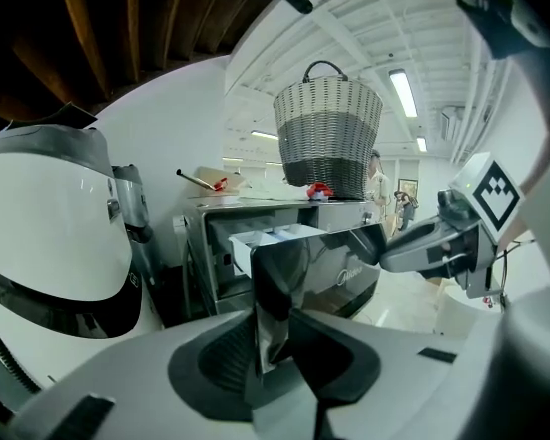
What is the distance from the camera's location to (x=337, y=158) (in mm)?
470

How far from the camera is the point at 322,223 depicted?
29.4 cm

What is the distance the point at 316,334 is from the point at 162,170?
167.4 cm

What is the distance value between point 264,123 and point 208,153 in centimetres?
253.2

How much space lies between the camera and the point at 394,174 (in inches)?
174.36

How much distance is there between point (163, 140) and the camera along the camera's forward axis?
1.144 metres

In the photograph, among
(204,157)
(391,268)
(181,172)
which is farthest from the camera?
(204,157)

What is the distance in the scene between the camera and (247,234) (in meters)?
0.230

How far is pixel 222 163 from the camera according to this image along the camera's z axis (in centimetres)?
163.1

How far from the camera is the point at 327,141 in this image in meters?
0.458

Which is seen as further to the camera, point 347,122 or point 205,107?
point 205,107

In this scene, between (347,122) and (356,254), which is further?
(347,122)

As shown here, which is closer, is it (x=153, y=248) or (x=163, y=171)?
(x=153, y=248)

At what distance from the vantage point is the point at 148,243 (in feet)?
2.644

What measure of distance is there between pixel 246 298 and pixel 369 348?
21.4 cm

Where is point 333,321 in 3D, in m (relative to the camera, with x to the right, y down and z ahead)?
(0.036, 0.060, 0.076)

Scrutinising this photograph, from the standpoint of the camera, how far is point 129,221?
0.684 meters

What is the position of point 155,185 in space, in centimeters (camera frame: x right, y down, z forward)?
(-113.1, -35.0, 118.3)

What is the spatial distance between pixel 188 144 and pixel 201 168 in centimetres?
28.4

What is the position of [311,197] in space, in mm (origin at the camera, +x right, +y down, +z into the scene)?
(93, -57, 372)

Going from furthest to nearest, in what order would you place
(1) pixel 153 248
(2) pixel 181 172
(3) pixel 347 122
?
(1) pixel 153 248
(2) pixel 181 172
(3) pixel 347 122

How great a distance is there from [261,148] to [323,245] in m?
5.364

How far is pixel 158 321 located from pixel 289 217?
65.0cm
